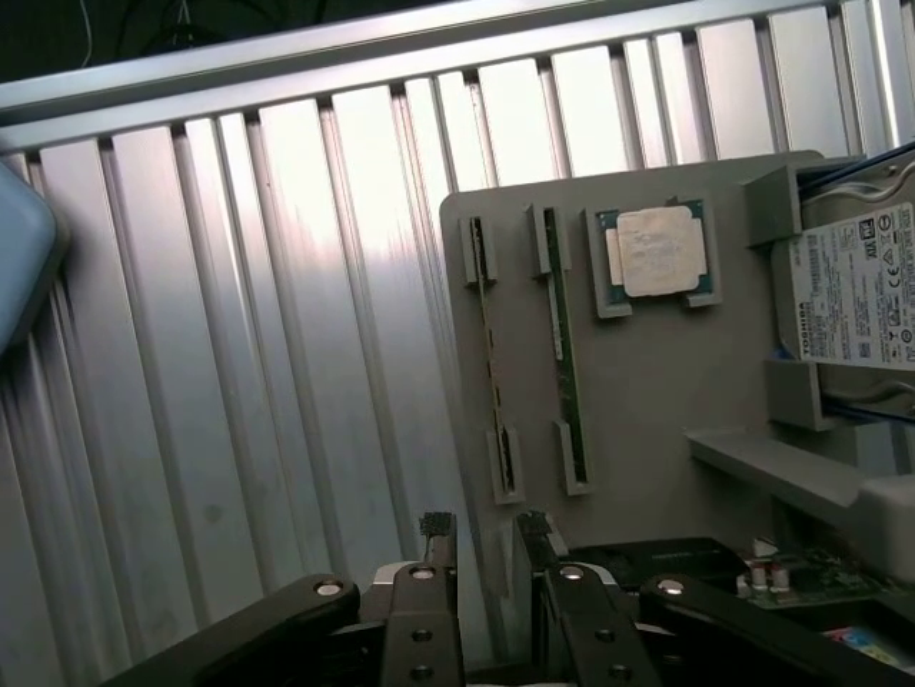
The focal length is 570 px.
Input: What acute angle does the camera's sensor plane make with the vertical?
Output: 89 degrees.
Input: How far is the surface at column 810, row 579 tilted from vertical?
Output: 21 degrees.
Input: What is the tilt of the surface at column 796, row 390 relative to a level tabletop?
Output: 87 degrees.
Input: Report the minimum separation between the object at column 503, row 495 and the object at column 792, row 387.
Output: 13.3 centimetres.
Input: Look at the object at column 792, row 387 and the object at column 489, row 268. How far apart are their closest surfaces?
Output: 14.8 centimetres.
